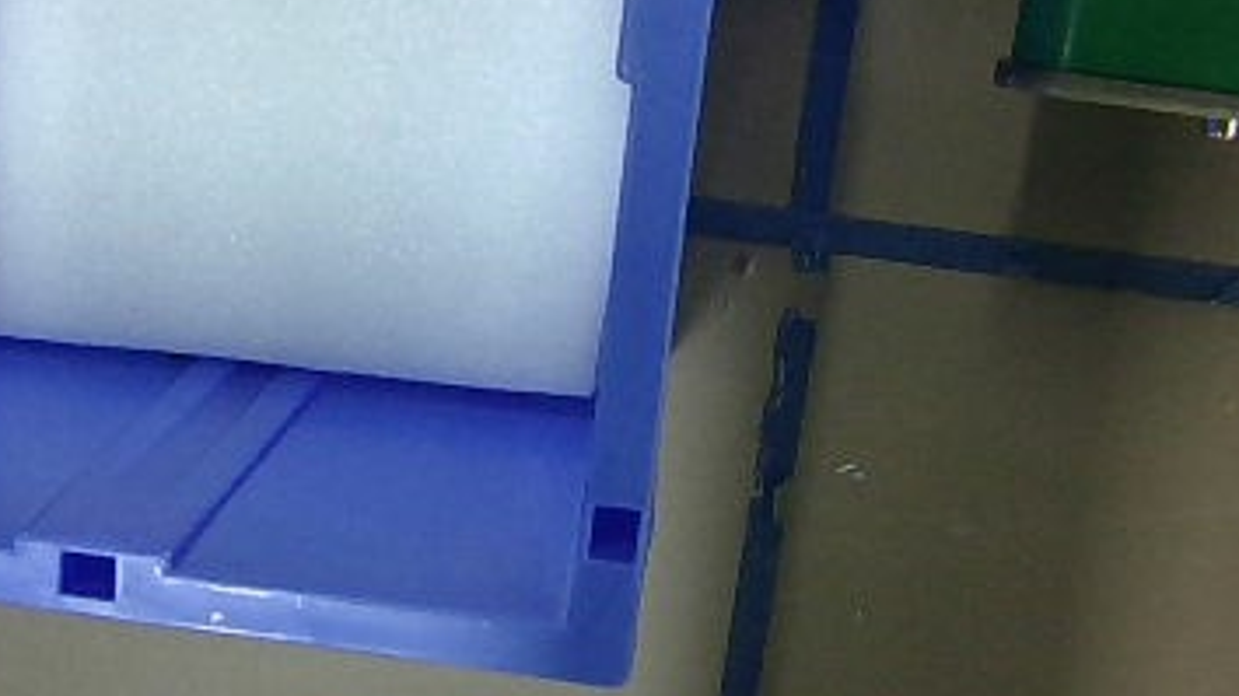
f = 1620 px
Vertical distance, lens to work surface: 406 millimetres.
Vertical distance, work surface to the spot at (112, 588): 138 millimetres.
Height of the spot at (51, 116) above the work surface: 33 millimetres.
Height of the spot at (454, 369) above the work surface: 35 millimetres.
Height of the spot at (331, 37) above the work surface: 31 millimetres.
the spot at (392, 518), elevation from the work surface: 100 millimetres.
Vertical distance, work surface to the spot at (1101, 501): 0 millimetres.
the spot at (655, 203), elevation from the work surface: 135 millimetres.
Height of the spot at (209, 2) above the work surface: 31 millimetres.
